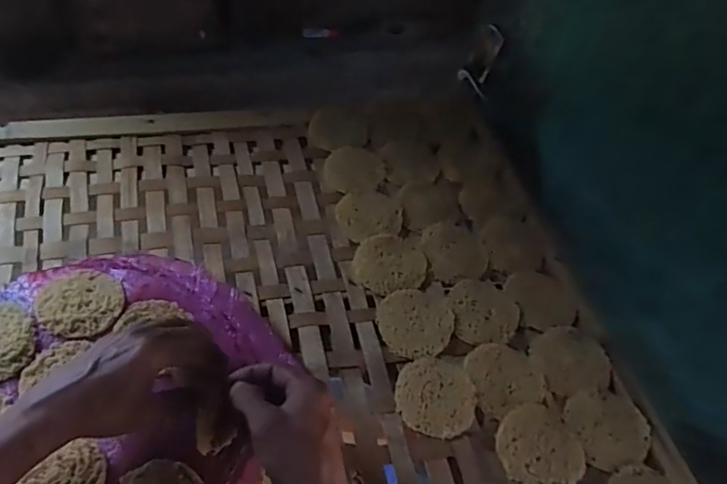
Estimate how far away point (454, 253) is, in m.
0.63
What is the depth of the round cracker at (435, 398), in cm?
54.7
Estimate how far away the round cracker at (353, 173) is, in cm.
69.6
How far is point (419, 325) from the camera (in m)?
0.59
